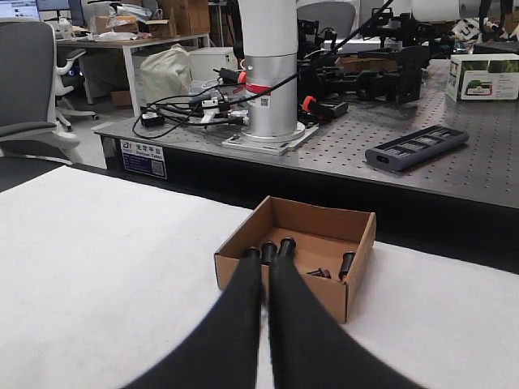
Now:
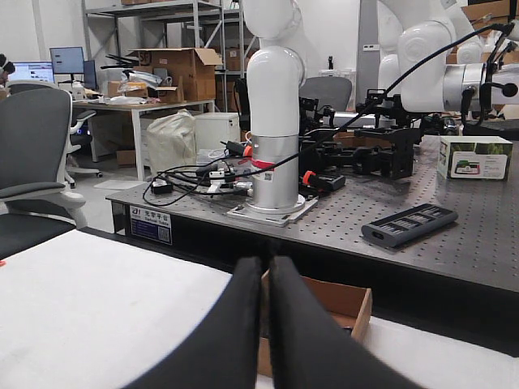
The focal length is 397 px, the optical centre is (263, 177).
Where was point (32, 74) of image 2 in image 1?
[16, 12]
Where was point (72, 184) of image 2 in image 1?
[69, 127]
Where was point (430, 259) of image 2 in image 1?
[438, 181]
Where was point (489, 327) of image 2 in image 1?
[500, 248]
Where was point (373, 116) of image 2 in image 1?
[378, 39]
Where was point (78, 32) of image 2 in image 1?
out of view
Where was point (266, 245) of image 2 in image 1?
[264, 175]
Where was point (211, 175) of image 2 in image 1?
[203, 104]
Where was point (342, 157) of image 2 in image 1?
[345, 83]
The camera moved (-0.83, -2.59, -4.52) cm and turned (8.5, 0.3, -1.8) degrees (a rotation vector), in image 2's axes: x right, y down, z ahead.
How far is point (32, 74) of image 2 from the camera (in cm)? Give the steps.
Match in image 1: (16, 12)
Lens distortion: small
Corrected for the turn = (16, 12) rotated by (-8.5, -0.3, 1.8) degrees = (30, 70)
Parallax in y = 70 - 74 = -4 px, too small to triangulate
Depth ≈ 427.1 cm
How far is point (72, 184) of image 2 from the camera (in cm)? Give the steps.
Match in image 1: (69, 127)
Lens distortion: small
Corrected for the turn = (69, 127) rotated by (-8.5, -0.3, 1.8) degrees = (69, 180)
Parallax in y = 180 - 184 = -4 px, too small to triangulate
Depth ≈ 359.6 cm
